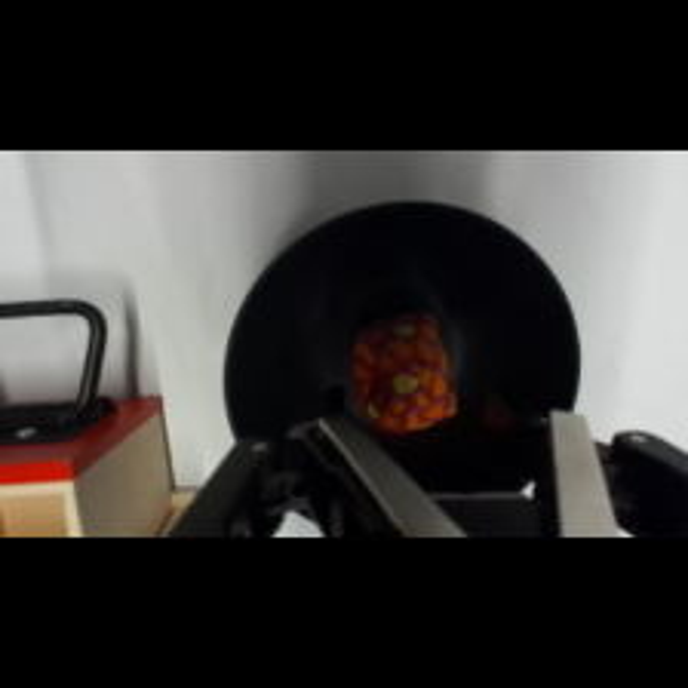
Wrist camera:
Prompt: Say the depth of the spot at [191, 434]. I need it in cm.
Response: About 24.3 cm from the camera.

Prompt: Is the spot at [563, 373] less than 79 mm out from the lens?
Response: no

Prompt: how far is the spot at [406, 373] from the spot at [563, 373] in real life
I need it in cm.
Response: I'd say 8.0 cm.

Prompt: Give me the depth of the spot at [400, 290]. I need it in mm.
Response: Roughly 225 mm from the viewpoint.

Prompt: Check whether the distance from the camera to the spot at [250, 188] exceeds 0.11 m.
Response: yes

